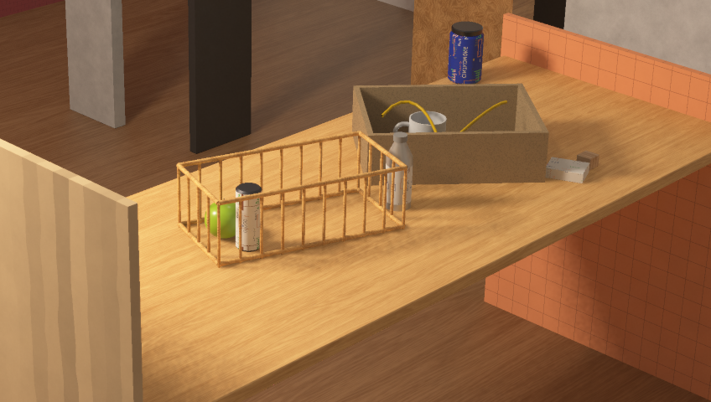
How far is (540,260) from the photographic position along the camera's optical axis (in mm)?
4730

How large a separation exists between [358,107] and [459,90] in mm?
266

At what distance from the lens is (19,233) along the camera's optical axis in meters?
2.905

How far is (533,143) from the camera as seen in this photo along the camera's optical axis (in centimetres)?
381.8

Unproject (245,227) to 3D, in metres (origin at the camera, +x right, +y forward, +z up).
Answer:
(-0.221, 3.480, -0.053)

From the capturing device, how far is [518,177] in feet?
12.626

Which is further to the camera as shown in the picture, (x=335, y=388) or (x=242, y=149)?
(x=242, y=149)

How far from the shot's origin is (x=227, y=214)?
3518 millimetres

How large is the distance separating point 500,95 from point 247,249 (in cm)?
87.1

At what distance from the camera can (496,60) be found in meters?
4.564

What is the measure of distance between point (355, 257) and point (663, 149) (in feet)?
3.073

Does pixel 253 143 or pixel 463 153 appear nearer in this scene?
pixel 463 153

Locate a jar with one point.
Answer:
[465, 53]

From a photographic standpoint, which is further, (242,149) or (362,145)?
(242,149)

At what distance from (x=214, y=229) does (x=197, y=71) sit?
7.323 feet

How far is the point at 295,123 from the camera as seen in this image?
19.963 feet

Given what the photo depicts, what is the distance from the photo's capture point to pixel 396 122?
4074 mm

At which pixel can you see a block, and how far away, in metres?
(589, 158), 3.917 metres

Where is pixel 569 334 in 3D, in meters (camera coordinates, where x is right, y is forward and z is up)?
(0.585, 4.735, -0.365)
